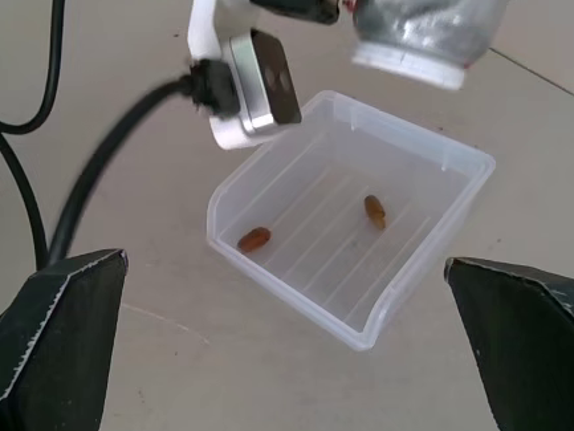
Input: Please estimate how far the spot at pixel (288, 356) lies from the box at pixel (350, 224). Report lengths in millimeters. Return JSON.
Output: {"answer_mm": 82}
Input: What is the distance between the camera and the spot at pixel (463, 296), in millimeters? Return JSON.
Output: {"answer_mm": 102}
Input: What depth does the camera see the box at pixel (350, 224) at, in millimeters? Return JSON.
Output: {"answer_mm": 295}
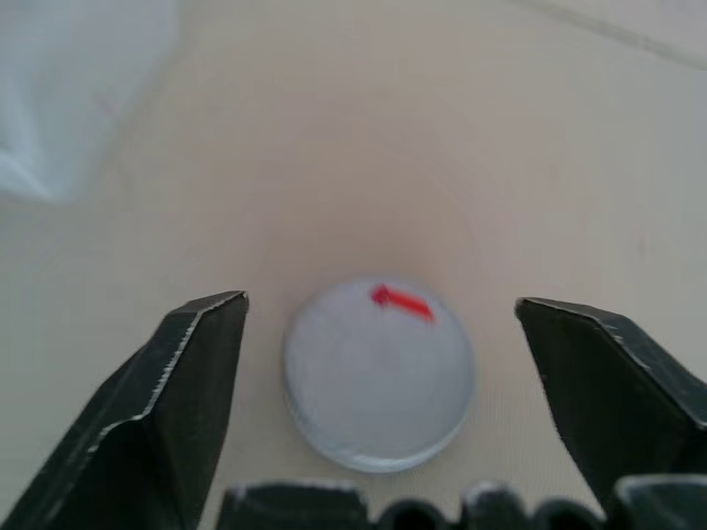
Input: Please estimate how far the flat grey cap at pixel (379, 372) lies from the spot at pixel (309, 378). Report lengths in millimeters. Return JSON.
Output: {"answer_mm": 18}
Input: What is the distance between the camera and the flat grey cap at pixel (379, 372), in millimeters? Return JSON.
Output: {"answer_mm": 115}
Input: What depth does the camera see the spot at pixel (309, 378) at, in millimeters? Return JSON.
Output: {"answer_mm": 114}
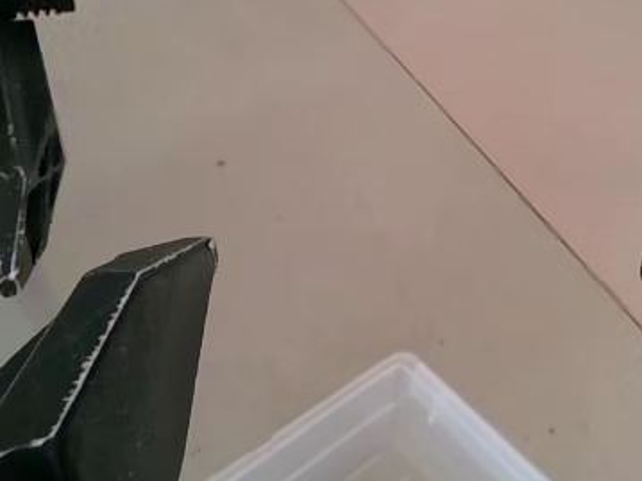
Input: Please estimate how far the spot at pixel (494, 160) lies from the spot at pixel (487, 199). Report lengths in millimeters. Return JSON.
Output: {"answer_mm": 41}
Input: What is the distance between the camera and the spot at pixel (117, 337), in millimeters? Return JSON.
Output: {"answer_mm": 71}
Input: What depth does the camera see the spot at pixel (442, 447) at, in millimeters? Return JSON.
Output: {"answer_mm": 263}
